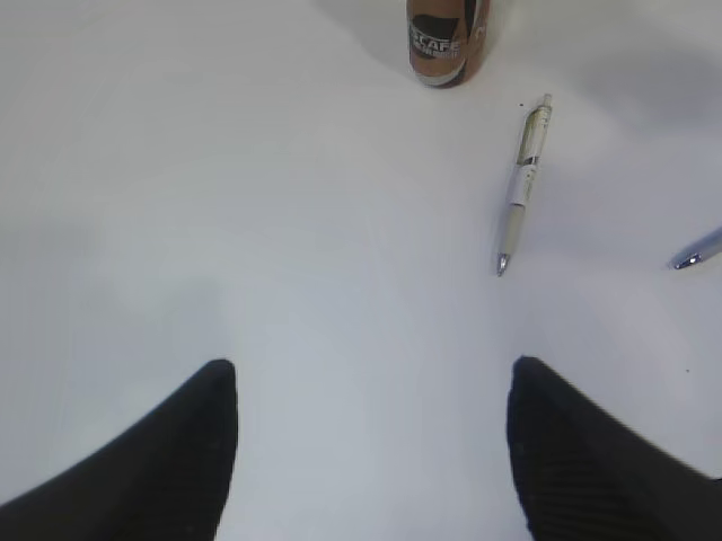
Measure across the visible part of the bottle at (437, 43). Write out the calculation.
Physical size ~ 5.3 cm
Edges: (410, 43), (483, 43)
Size in pixels = 483 - 410 = 73 px
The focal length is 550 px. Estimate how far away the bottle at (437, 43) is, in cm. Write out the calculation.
Depth = focal length * physical size / size in pixels = 550 * 5.3 / 73 = 39.9 cm
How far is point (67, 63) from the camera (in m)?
0.495
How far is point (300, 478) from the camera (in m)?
0.387
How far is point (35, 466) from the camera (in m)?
0.412
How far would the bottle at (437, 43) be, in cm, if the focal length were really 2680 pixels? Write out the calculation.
Depth = focal length * physical size / size in pixels = 2680 * 5.3 / 73 = 194.6 cm
